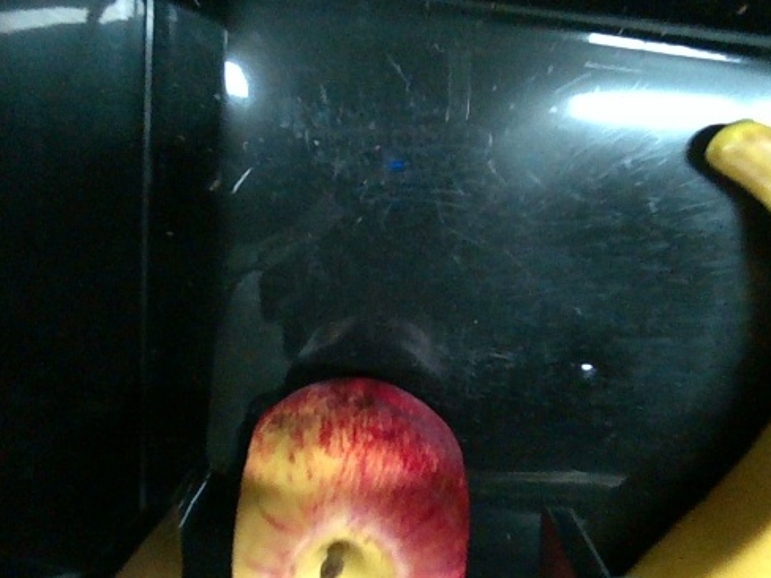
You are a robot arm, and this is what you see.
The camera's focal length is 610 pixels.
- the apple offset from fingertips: Left 0.1 centimetres, then up 1.3 centimetres, then back 1.5 centimetres
